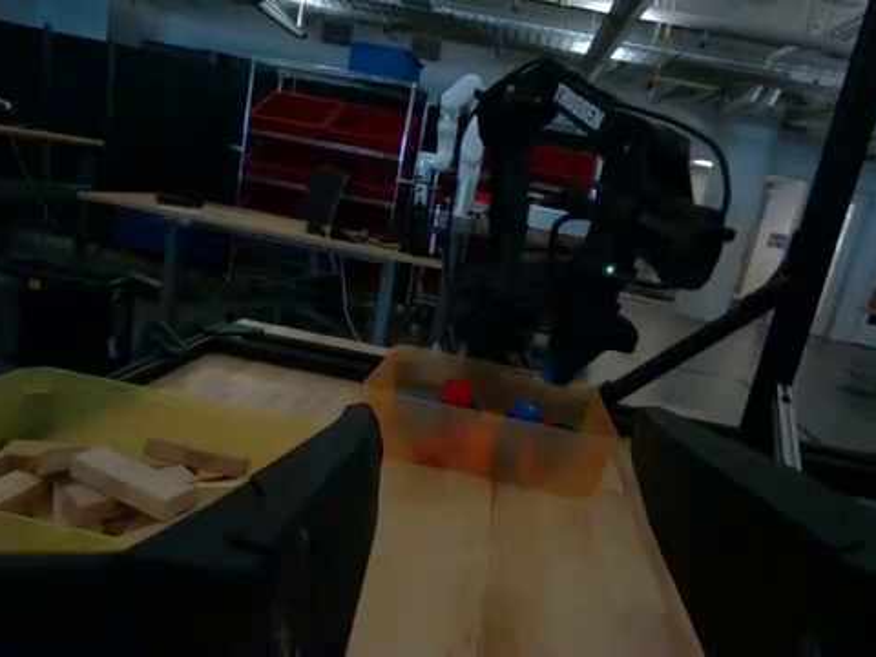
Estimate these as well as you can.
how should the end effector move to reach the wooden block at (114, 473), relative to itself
Left: 0.226 m / down: 0.151 m / forward: 0.216 m.
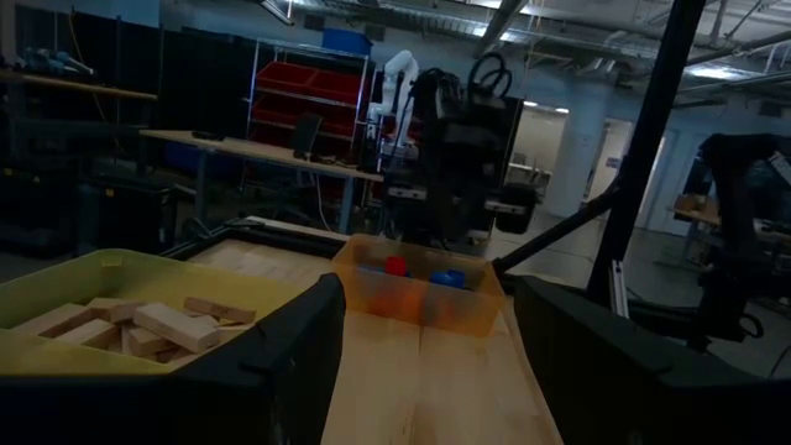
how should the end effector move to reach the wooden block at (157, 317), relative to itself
Left: 0.235 m / down: 0.150 m / forward: 0.221 m.
